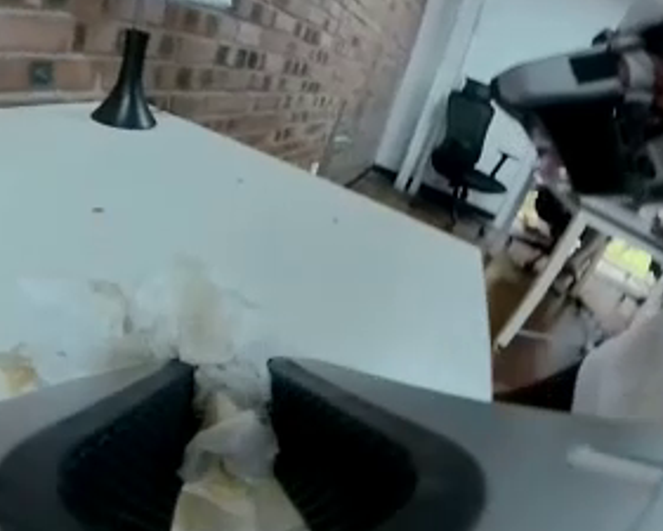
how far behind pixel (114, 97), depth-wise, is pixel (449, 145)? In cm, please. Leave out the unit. 260
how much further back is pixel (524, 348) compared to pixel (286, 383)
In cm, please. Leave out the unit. 175
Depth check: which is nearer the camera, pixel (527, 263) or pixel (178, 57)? pixel (178, 57)
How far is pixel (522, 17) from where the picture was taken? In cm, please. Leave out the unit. 257
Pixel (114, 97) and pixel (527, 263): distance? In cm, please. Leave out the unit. 317
